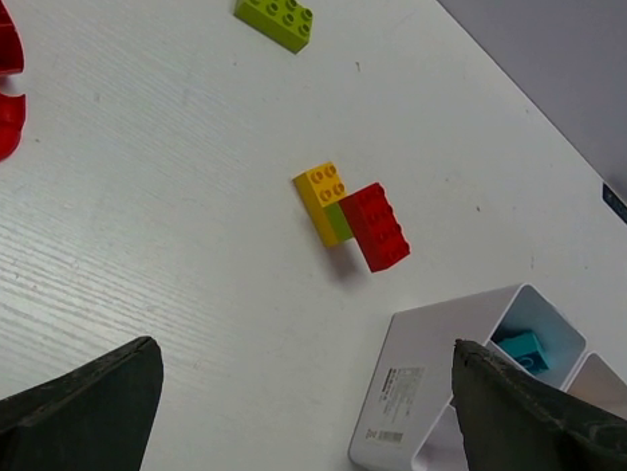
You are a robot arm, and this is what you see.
Question: Name the object, the yellow brick at (320, 187) or the lime green brick at (263, 6), that is farther from the gripper's fingertips.
Answer: The lime green brick.

Question: What's the horizontal direction, as seen in this image, that the red lego at (367, 212) should be moved to line up with the gripper?
Answer: Left.

Question: Would a 0.49 meters advance of the gripper push its fingertips past the spot where they're even with the red lego at (367, 212)? Answer yes or no.
Answer: Yes.

Question: Looking at the frame, which way is the lime green brick at (263, 6) from the red lego at (367, 212), up or down?
Answer: Up.

